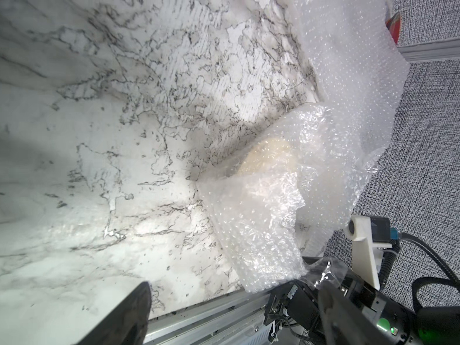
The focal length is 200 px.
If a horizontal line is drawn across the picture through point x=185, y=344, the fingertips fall above it.
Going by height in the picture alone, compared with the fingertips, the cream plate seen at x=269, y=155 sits higher.
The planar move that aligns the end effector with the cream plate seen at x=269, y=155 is 4.0 cm right and 1.7 cm up.
